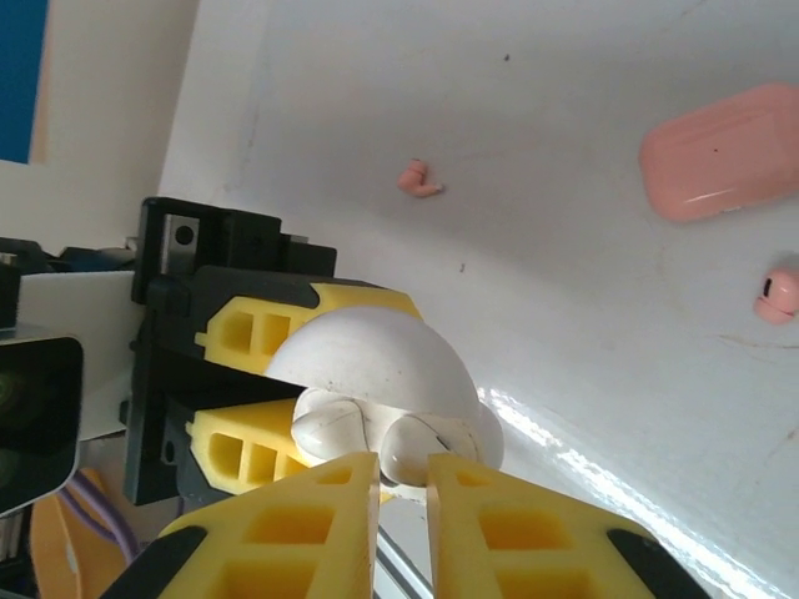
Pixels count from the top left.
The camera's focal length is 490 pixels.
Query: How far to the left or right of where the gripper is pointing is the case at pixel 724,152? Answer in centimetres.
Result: right 12.5
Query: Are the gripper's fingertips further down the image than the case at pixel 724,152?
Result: yes
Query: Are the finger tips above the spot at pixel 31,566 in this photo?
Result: yes
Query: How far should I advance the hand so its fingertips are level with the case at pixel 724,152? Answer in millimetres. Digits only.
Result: 128
